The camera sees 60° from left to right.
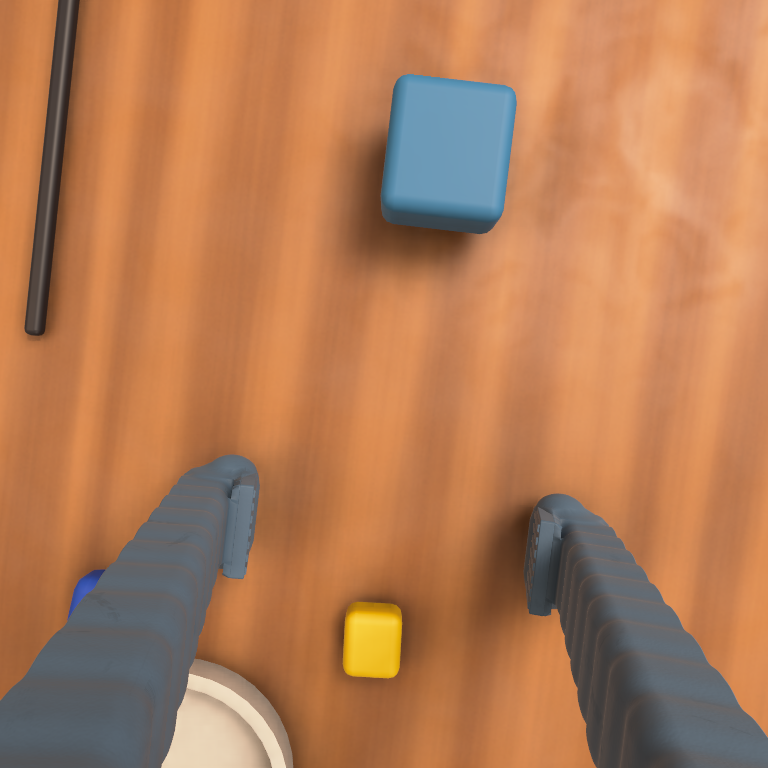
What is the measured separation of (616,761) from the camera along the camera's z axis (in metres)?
0.13

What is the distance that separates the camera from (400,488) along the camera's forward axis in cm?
31.3

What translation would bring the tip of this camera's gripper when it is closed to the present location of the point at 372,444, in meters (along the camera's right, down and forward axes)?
(-0.009, -0.036, 0.016)

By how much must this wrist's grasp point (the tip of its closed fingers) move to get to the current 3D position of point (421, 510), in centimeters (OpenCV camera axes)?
(1.4, -0.5, 1.7)

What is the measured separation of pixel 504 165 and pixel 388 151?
4.6 cm

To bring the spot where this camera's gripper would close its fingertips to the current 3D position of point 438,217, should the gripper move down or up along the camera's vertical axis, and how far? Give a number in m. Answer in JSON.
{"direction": "up", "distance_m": 0.132}

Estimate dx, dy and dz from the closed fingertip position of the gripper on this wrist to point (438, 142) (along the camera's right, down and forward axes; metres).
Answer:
(0.018, -0.160, -0.036)

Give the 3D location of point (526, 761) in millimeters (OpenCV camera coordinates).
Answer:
(68, 181, 316)

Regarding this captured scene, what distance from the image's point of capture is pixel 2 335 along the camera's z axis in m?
0.31

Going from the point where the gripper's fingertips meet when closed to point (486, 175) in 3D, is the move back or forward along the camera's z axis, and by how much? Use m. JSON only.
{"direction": "back", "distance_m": 0.036}

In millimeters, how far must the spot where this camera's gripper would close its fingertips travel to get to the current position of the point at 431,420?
54

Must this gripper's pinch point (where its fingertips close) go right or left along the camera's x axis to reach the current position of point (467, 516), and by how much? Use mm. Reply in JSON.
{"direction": "right", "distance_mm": 36}

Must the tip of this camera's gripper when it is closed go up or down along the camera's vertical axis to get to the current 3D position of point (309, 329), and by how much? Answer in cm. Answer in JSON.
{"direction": "up", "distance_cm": 9.1}

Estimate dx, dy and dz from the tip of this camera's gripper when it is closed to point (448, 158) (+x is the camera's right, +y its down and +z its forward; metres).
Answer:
(0.022, -0.154, -0.036)

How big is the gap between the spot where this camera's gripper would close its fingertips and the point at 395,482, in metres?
0.03

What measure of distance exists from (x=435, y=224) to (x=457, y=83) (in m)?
0.06

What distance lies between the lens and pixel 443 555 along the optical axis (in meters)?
0.31

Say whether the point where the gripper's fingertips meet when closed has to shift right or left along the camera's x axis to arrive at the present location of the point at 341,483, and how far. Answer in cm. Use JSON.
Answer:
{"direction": "left", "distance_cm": 2.4}

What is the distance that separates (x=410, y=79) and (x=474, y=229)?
64 millimetres

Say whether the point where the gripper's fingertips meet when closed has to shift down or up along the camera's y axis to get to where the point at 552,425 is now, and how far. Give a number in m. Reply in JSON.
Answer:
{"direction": "up", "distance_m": 0.046}
